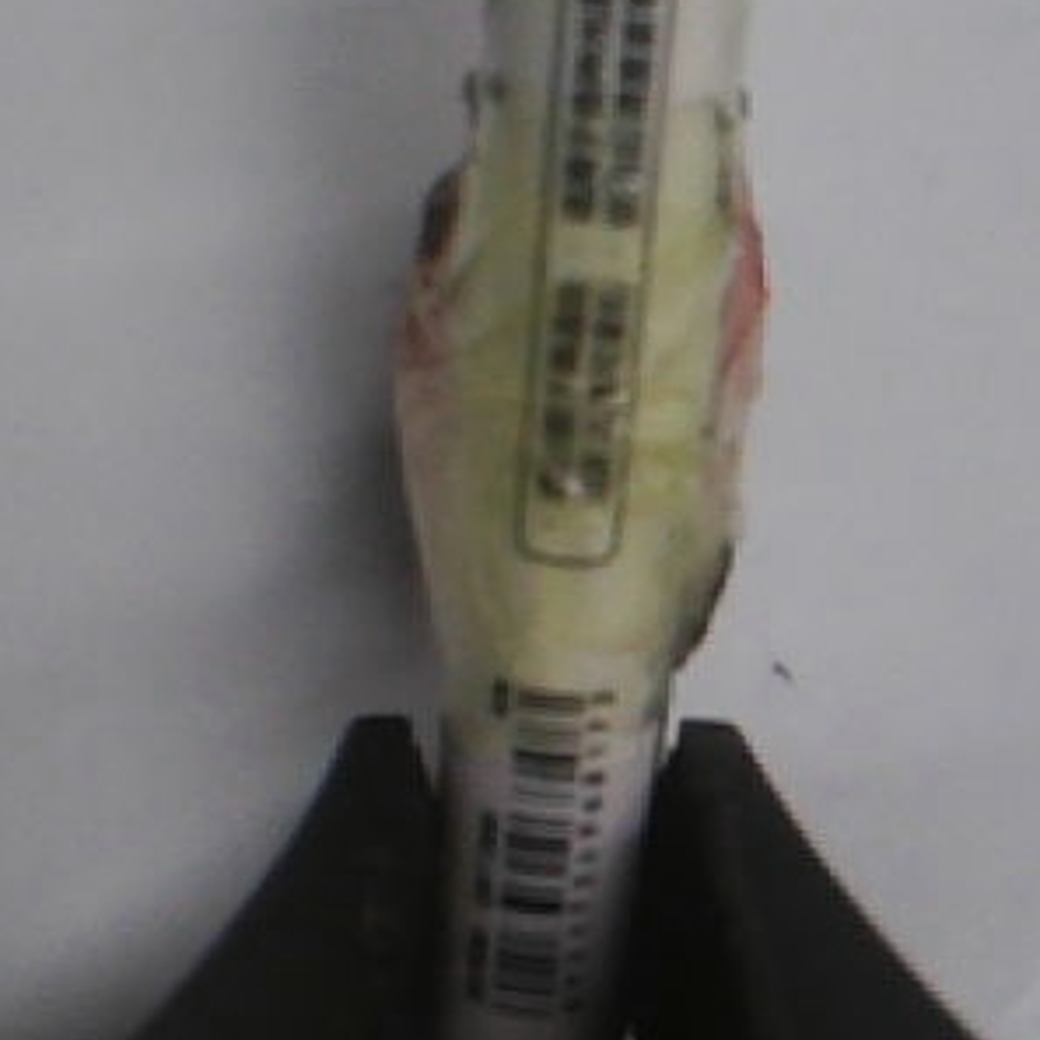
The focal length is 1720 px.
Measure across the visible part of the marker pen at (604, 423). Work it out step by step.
Physical size: about 2.0 cm
Edge pixels: (397, 397), (744, 442)
Size in the image = sqrt((744 - 397)^2 + (442 - 397)^2) = 350 px
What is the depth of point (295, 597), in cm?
13.8
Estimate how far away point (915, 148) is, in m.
0.141
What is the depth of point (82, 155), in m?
0.127
